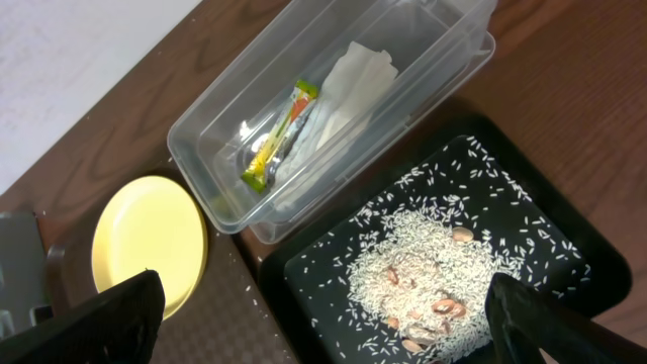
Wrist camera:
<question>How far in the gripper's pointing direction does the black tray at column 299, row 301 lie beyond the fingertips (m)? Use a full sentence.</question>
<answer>The remaining forward travel before the fingers are even with the black tray at column 299, row 301 is 0.20 m.</answer>
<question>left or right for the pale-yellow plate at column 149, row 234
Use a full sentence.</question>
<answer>In the photo, the pale-yellow plate at column 149, row 234 is found to the left of the gripper.</answer>
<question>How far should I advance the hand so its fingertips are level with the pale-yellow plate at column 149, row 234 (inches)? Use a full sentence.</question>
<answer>In the pointing direction, the distance still to close between the jaws and the pale-yellow plate at column 149, row 234 is 12 in.</answer>
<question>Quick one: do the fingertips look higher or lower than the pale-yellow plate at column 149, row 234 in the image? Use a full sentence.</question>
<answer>In the image, the fingertips appear lower than the pale-yellow plate at column 149, row 234.</answer>
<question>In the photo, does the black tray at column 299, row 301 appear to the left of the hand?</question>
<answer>Yes</answer>
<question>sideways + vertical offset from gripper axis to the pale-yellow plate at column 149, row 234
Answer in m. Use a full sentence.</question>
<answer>The in-plane displacement from the gripper axis to the pale-yellow plate at column 149, row 234 amounts to 0.23 m to the left and 0.18 m down.</answer>
